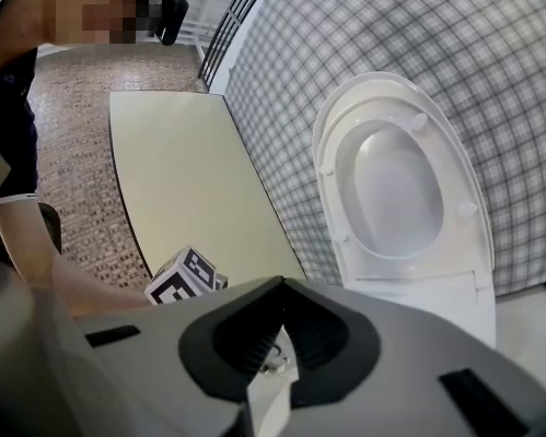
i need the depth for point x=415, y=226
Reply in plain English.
Point x=415, y=226 sits 31.4 cm from the camera.
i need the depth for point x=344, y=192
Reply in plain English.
Point x=344, y=192 sits 40.3 cm from the camera.
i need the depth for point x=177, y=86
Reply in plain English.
Point x=177, y=86 sits 243.7 cm from the camera.
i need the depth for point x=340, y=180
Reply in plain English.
Point x=340, y=180 sits 39.7 cm from the camera.
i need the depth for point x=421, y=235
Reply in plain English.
Point x=421, y=235 sits 30.4 cm from the camera.
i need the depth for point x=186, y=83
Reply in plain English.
Point x=186, y=83 sits 253.9 cm from the camera.
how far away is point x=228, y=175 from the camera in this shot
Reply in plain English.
In this image, the depth of point x=228, y=175 is roughly 104.6 cm.
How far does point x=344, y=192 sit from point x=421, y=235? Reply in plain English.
The vector from point x=421, y=235 to point x=344, y=192 has a length of 21.7 cm.
